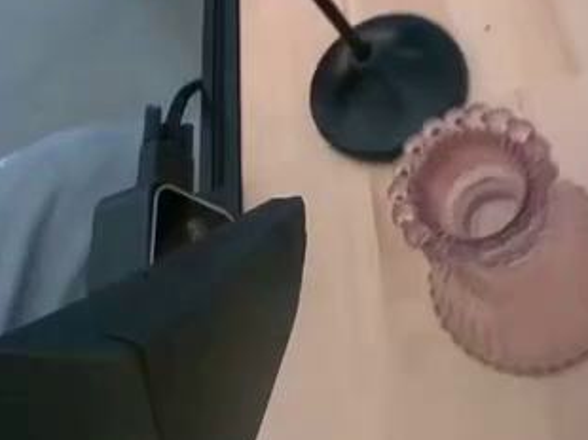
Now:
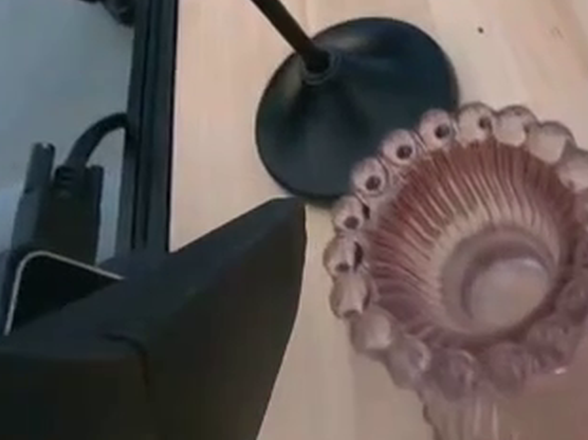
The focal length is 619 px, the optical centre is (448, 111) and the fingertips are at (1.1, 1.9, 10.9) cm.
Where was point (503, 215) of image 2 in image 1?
[493, 173]
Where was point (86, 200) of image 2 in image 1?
[183, 150]
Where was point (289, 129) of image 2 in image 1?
[339, 101]
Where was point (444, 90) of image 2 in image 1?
[458, 76]
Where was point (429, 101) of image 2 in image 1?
[447, 85]
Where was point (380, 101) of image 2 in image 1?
[411, 83]
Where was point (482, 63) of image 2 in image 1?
[488, 56]
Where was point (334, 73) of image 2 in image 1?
[375, 60]
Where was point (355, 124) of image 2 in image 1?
[393, 100]
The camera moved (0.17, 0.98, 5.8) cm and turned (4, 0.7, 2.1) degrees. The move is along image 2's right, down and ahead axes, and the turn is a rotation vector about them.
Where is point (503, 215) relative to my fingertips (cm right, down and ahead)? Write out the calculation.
In image 1: (493, 173)
Lens distortion: small, but the point shifts too little to triangulate reliably
Depth by eye ≈ 10.7 cm
Right of the camera = (x − centre x) × depth ÷ focal length = (503 − 448) × 10.7 ÷ 619 = 1.0 cm
Down from the camera = (y − centre y) × depth ÷ focal length = (215 − 111) × 10.7 ÷ 619 = 1.8 cm
Offset = (right, down, depth) − fingertips = (1.0, 1.8, 10.7) − (1.1, 1.9, 10.9) = (-0.1, -0.1, -0.2) cm
Would the fingertips close on that exact spot? yes
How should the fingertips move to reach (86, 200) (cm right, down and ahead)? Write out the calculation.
In image 1: (183, 150)
Lens distortion: small
Without the rotation = (183, 150) rotated by (-4, -0.7, -2.1) degrees = (174, 204)
Shift in x = 174 − 86 = 88 px
Pixels from centre = 174 − 448 = -274 px
Depth = (focal length × move right − pixels from centre × move ahead) ÷ shift = (619 × 0.17 − (-274) × 5.8) ÷ 88 = (105.23 − (-1589.2)) ÷ 88 = 1694.43 ÷ 88 = 19.3 cm
Right of the camera = (x − centre x) × depth ÷ focal length = (86 − 448) × 19.3 ÷ 619 = -11.3 cm
Down from the camera = (y − centre y) × depth ÷ focal length = (200 − 111) × 19.3 ÷ 619 = 2.8 cm
Offset = (right, down, depth) − fingertips = (-11.3, 2.8, 19.3) − (1.1, 1.9, 10.9) = (-12.4, 0.9, 8.4) cm
Would the fingertips close on that exact spot? no
